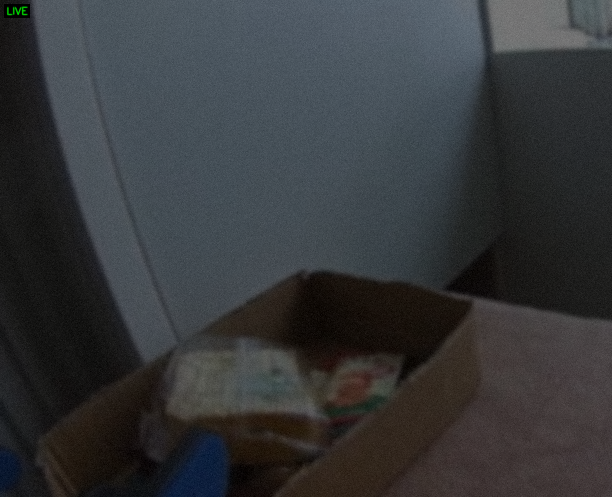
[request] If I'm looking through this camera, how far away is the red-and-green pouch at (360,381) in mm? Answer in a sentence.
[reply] The distance from the camera to the red-and-green pouch at (360,381) comes out to 308 millimetres.
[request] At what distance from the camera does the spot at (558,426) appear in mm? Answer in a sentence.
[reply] The spot at (558,426) has a depth from the camera of 261 millimetres.
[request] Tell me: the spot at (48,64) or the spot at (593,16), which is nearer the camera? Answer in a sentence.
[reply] The nearer to the camera, of the spot at (48,64) and the spot at (593,16), is the spot at (48,64).
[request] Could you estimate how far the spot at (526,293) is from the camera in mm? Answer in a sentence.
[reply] The z-distance from the camera to the spot at (526,293) is 860 millimetres.
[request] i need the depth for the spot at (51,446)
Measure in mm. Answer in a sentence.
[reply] From the lens, the spot at (51,446) is about 286 millimetres away.
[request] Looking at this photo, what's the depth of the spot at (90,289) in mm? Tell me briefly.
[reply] The depth at the spot at (90,289) is 420 millimetres.
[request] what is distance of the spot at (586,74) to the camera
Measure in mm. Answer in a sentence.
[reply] The picture puts the spot at (586,74) at a depth of 644 millimetres.
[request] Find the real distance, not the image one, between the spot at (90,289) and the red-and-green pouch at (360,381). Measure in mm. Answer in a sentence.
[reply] The distance of the spot at (90,289) from the red-and-green pouch at (360,381) is about 255 millimetres.
